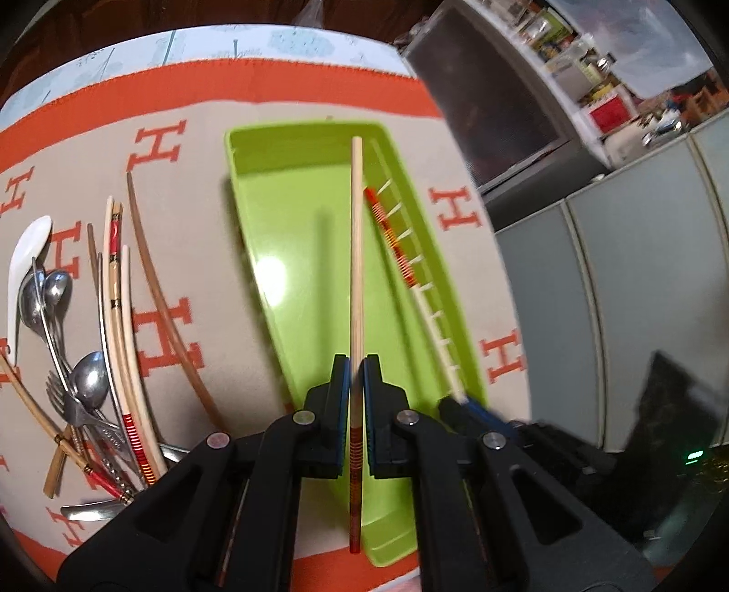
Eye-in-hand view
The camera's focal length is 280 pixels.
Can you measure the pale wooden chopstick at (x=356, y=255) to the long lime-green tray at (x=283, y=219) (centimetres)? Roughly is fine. 8 centimetres.
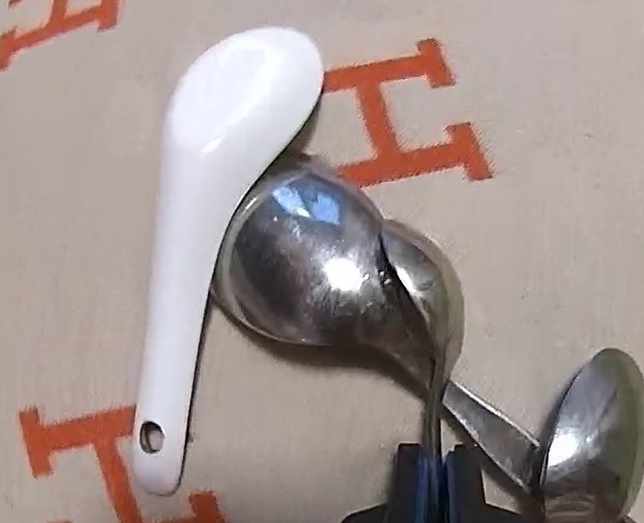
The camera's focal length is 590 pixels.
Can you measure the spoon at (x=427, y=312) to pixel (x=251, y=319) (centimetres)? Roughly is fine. 4 centimetres.
